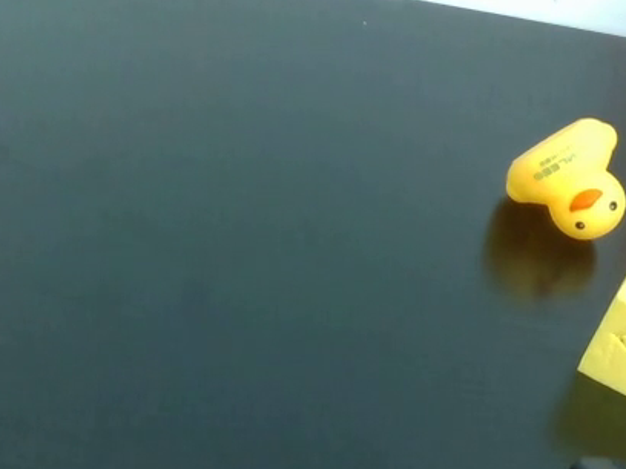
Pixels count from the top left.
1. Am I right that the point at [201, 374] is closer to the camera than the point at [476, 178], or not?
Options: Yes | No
Yes
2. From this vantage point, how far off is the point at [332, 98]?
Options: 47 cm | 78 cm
47 cm
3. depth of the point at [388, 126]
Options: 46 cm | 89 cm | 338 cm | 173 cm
46 cm
